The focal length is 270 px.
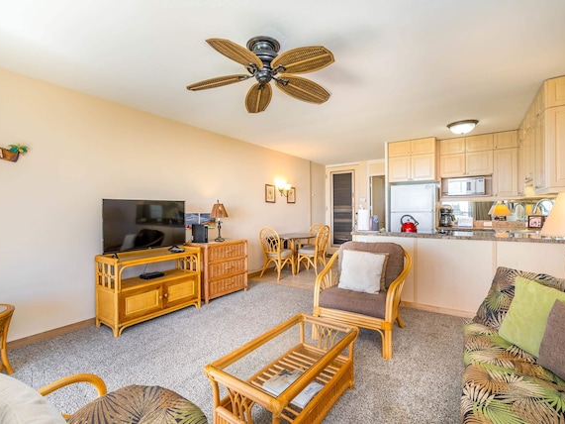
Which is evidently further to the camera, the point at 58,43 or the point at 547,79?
the point at 547,79

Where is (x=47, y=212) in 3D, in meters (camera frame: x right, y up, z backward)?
(-2.30, -0.01, -2.66)

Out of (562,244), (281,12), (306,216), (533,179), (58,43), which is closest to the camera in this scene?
(281,12)

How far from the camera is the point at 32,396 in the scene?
70 cm

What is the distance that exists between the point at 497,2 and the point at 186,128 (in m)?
3.54

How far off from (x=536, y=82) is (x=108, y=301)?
4.83 metres

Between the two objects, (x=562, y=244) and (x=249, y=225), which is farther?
(x=249, y=225)

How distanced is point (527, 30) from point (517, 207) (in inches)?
153

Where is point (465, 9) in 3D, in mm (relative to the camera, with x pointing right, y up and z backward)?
(1144, 1264, -1661)

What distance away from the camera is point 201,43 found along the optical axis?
2.02 metres

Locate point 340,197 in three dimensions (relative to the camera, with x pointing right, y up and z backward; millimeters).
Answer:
(1569, 384, -7175)

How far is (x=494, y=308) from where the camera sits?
179 cm

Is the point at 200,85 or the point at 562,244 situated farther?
the point at 562,244

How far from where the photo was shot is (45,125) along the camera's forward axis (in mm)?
2647

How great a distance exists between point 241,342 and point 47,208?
2297 millimetres

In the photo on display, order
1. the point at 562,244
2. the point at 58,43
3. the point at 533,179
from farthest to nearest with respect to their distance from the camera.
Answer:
the point at 533,179 > the point at 562,244 > the point at 58,43

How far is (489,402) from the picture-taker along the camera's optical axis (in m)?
1.10

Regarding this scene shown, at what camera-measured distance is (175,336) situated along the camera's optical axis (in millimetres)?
2655

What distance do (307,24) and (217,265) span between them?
2.96m

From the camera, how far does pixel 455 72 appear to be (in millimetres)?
2421

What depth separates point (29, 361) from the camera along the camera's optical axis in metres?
2.22

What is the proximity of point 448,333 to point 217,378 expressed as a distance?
236 cm

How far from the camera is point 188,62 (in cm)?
227
